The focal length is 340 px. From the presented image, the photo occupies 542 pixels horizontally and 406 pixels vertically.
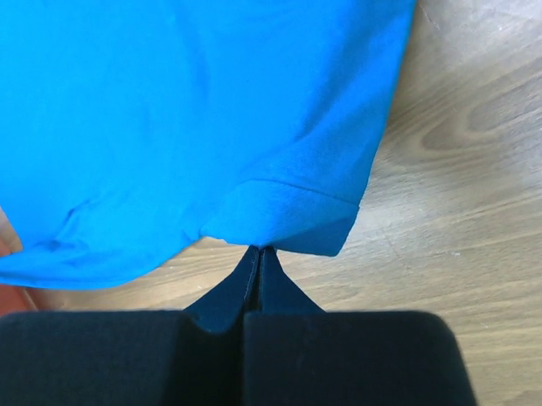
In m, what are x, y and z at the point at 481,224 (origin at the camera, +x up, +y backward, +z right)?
(-0.012, -0.184, 0.114)

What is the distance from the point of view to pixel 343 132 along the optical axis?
188mm

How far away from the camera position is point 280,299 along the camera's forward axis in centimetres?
8.6

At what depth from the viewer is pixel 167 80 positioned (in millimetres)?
258

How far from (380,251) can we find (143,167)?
214 millimetres

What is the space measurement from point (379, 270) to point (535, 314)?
0.09 metres

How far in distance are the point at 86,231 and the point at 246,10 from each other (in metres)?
0.32

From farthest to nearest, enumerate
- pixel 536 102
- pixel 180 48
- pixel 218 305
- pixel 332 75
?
pixel 180 48 > pixel 332 75 > pixel 536 102 > pixel 218 305

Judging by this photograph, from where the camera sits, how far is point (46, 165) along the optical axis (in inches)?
15.56

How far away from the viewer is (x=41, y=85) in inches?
13.57

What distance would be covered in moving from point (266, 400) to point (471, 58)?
0.602 ft

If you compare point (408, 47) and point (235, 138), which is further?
point (235, 138)

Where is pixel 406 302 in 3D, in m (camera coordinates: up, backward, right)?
(-0.066, -0.224, 0.090)

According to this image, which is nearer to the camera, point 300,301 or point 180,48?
point 300,301

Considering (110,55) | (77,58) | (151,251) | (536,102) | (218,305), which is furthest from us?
(151,251)

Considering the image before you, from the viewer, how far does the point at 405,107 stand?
0.599 ft

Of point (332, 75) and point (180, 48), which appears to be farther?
point (180, 48)

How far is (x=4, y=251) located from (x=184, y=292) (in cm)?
40.0

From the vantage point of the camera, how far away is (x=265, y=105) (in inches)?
8.81

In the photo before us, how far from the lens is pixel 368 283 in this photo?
0.23m

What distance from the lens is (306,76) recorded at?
0.20 metres

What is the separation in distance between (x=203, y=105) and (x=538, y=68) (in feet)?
0.64

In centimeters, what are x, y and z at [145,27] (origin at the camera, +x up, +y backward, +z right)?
(12.9, -25.1, -9.2)
